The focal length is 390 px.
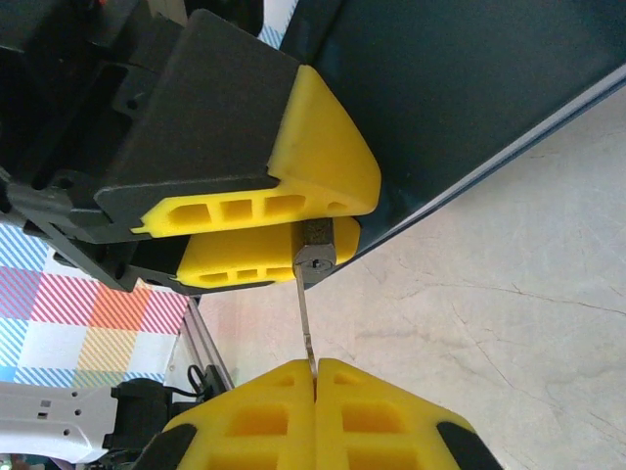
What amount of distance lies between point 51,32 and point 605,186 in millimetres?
231

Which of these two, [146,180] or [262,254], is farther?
[262,254]

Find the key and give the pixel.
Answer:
(304, 319)

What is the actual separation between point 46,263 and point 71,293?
0.065 metres

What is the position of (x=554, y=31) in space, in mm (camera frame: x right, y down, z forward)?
(47, -39, 72)

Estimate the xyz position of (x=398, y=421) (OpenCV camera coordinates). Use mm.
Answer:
(16, 33, 68)

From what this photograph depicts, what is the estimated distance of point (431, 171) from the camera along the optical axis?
0.331 feet

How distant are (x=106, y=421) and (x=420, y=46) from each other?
1.437 feet

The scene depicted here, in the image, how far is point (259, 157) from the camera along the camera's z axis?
0.086 metres

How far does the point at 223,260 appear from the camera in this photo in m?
0.124

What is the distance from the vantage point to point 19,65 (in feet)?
0.254

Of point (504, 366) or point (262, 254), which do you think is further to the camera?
point (504, 366)

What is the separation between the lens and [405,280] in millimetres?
289

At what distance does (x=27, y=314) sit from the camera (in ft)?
2.081

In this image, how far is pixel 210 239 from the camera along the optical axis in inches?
4.94

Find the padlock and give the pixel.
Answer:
(315, 253)

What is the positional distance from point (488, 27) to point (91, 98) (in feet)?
0.311

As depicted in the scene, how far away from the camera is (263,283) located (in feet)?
0.492
